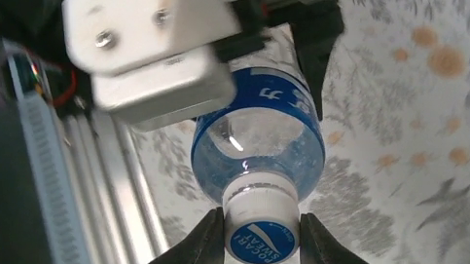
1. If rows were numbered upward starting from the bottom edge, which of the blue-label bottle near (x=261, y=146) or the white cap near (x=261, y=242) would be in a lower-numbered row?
the white cap
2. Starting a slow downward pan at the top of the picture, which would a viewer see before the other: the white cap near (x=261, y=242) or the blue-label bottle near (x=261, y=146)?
the blue-label bottle
